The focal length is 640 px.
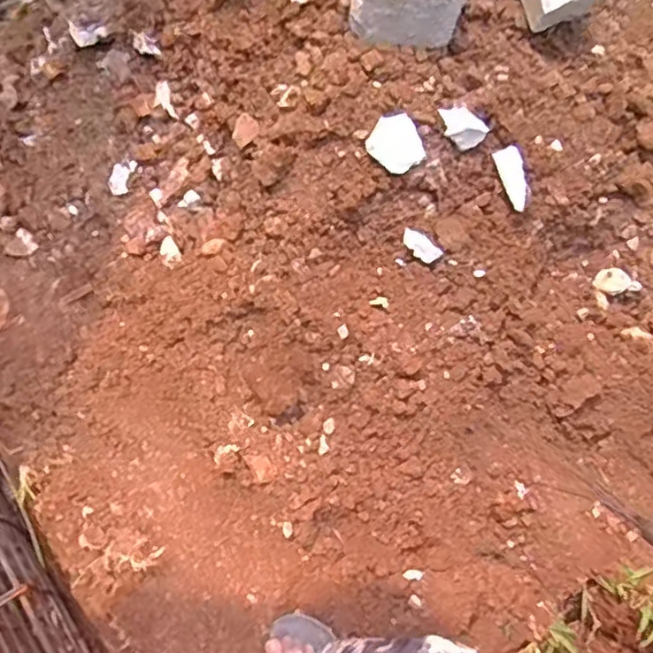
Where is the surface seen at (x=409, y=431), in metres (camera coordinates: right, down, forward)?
(0.130, 0.164, 1.000)

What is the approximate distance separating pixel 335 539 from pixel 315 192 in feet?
1.851

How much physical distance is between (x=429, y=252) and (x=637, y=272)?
0.421 metres

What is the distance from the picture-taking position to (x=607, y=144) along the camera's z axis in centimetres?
111.4

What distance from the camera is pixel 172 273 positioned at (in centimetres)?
108.0

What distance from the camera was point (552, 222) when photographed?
1.113 metres

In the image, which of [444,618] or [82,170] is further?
[82,170]

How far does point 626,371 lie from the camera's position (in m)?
1.117

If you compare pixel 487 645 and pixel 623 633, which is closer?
pixel 487 645

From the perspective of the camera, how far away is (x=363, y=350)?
3.334ft

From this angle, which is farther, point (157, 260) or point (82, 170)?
point (82, 170)

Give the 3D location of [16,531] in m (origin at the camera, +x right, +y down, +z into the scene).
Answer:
(-0.659, 0.435, 1.356)

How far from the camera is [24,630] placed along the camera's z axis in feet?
4.074

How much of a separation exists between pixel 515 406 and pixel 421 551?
0.291 metres

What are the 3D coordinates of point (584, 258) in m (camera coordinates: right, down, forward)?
(0.470, -0.123, 1.164)

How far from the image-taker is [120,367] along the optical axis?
1.130 m

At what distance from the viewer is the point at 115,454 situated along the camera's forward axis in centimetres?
109.1

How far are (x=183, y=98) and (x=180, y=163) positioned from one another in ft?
0.366

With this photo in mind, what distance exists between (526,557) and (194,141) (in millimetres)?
915

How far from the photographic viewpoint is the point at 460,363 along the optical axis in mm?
1043

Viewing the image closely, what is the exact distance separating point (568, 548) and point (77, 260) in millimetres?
1032
